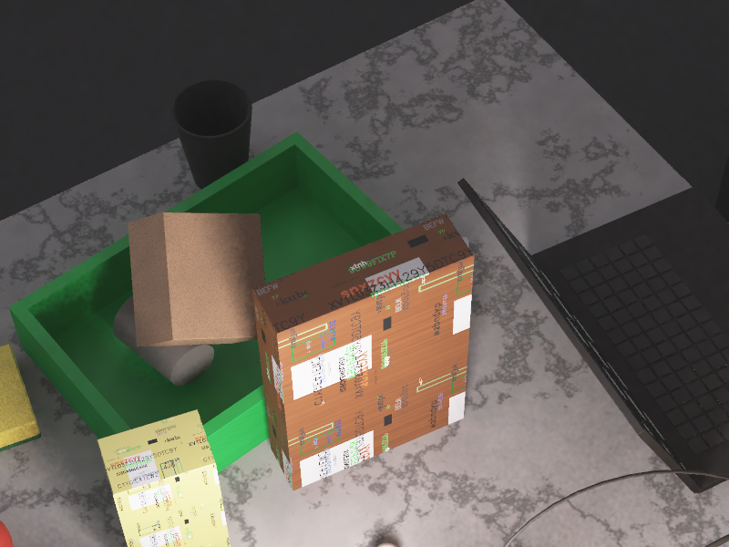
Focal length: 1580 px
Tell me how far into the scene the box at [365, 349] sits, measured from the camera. about 1.46 meters
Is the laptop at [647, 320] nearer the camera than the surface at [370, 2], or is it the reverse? the laptop at [647, 320]
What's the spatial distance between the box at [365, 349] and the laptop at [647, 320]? about 0.39 meters
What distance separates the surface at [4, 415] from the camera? about 1.62 meters
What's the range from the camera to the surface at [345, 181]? about 1.74 meters
